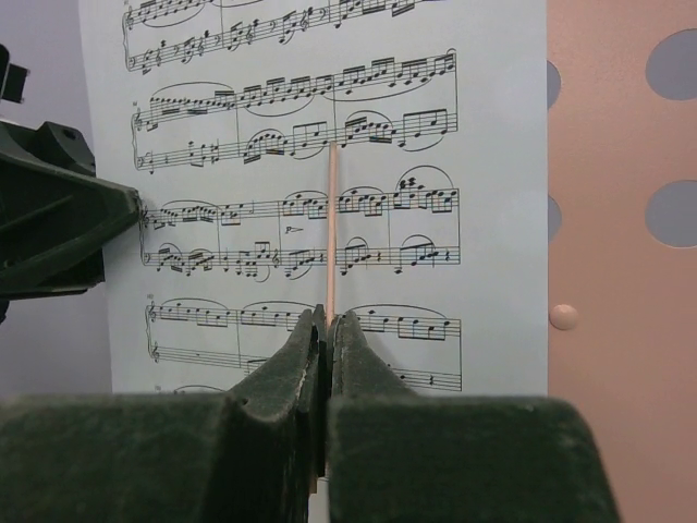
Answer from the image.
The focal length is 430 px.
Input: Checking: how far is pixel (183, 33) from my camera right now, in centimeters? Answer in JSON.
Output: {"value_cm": 18.3}
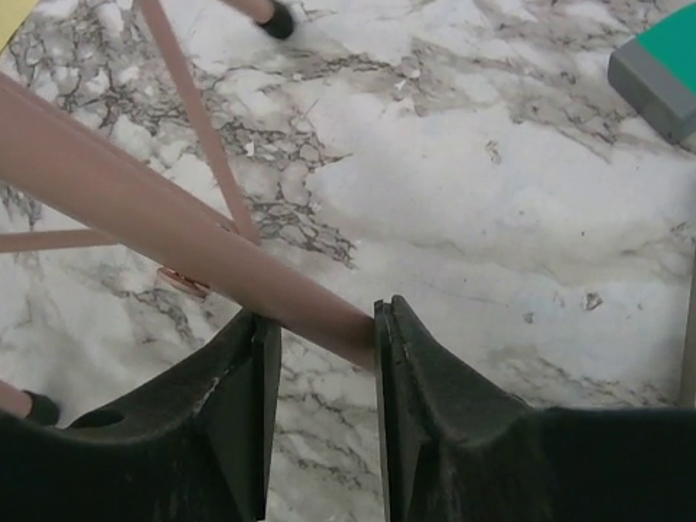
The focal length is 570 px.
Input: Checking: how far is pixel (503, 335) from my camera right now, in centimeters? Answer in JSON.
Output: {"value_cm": 23.4}
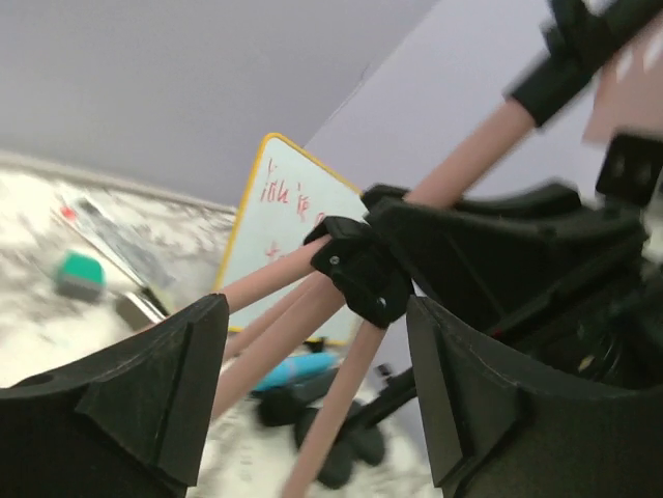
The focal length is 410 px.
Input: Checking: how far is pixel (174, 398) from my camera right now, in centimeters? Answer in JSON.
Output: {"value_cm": 9.8}
